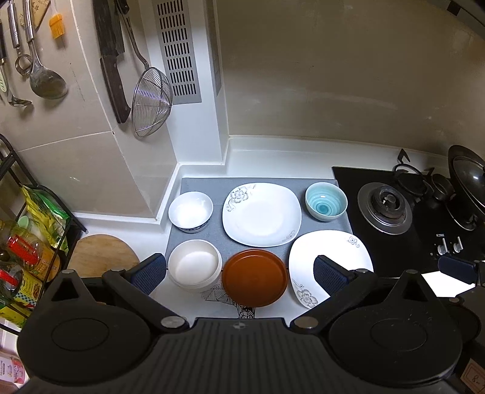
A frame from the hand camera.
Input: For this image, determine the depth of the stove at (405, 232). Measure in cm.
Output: 55.0
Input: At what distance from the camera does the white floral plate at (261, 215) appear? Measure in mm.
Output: 613
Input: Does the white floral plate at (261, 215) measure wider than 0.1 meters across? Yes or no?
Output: yes
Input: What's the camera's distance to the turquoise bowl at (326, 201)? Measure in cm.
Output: 63.2
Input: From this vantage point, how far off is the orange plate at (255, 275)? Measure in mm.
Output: 508
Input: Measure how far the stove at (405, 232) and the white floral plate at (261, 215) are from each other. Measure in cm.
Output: 44.6
